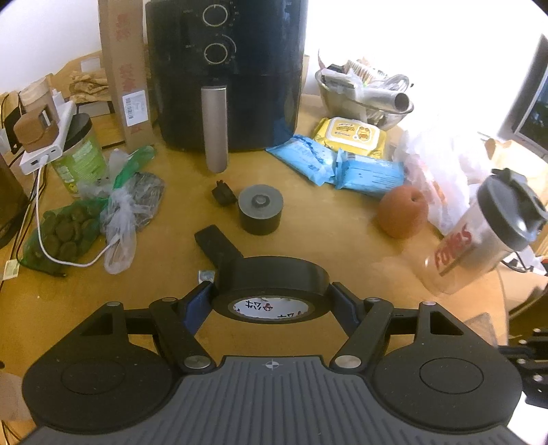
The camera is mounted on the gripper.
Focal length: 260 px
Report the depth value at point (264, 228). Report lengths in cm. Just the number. 32.5
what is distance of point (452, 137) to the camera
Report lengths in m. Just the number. 0.309
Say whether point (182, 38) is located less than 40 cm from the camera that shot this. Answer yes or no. Yes.
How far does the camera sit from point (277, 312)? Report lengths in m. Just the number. 0.150
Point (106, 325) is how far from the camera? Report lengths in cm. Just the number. 7.5
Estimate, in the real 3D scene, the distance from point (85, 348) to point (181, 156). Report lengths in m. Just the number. 0.412
